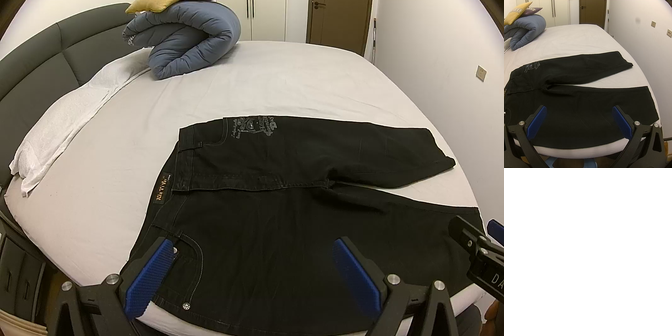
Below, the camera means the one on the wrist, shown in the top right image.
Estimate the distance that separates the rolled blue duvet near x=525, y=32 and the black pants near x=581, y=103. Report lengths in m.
1.110 metres
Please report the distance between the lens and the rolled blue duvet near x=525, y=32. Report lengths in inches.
24.4 inches
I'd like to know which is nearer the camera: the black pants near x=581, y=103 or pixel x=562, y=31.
the black pants near x=581, y=103
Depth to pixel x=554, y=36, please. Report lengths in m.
0.742 metres
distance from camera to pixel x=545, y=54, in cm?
52.8 centimetres
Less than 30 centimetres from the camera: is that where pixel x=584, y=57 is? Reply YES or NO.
NO
